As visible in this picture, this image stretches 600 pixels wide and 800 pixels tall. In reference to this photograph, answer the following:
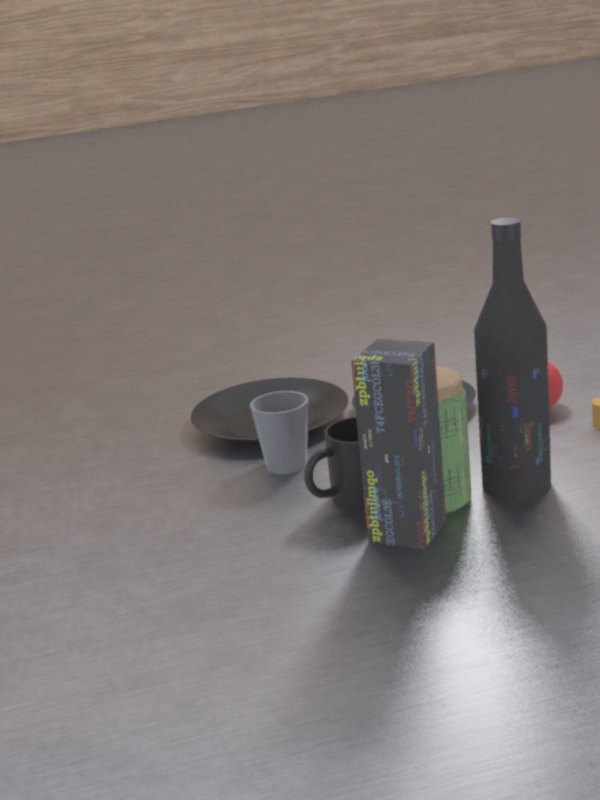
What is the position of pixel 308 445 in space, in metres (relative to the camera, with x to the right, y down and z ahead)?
(0.010, 0.057, 1.444)

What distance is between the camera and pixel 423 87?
448.5cm

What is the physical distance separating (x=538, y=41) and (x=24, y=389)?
355.4 centimetres

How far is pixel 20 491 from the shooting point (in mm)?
1410

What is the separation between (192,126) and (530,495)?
3.167 metres

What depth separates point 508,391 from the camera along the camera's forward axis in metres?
1.201

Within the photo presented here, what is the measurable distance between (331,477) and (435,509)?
138mm

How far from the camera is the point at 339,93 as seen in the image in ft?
14.930

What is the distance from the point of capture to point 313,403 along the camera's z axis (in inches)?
61.20

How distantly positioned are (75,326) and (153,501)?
2.499 feet

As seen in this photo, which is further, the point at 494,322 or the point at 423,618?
the point at 494,322

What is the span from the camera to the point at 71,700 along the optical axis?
99.8cm

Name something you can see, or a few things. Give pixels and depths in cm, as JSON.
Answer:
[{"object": "plate", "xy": [236, 414], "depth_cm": 155.4}, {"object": "box", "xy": [400, 441], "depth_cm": 113.4}]

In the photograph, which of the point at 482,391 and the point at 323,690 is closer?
the point at 323,690

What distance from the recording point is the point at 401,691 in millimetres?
959

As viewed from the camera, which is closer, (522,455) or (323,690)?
(323,690)

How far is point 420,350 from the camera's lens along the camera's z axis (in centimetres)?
113.0

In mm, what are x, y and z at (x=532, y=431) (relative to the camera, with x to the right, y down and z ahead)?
(246, 34, 1219)
